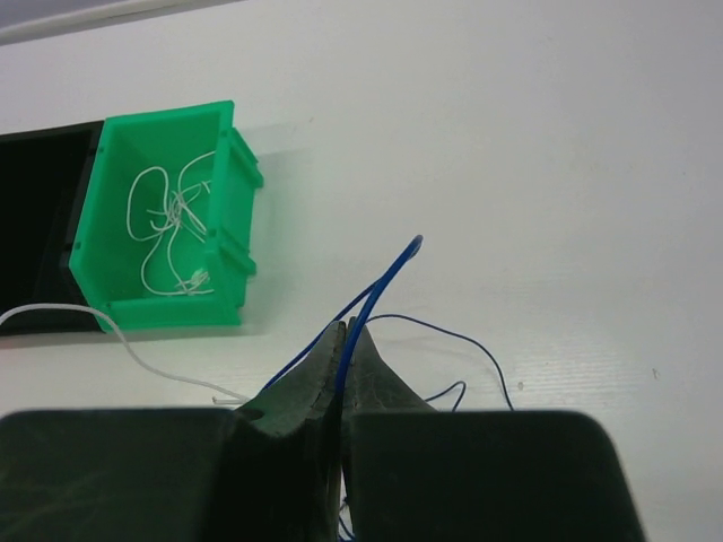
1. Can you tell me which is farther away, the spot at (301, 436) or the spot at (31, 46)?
spot at (31, 46)
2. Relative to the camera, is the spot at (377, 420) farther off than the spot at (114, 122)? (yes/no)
No
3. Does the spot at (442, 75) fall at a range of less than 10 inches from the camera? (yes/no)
No
